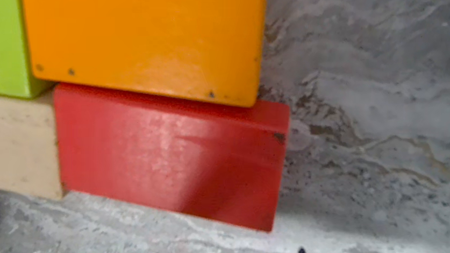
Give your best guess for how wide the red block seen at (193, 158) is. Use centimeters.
2.9 centimeters
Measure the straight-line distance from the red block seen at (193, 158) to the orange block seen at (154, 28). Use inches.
1.2 inches
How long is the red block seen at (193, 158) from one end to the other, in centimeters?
5.9 centimeters
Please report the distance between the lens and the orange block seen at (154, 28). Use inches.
3.2 inches
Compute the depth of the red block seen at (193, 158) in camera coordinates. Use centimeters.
8.9 centimeters
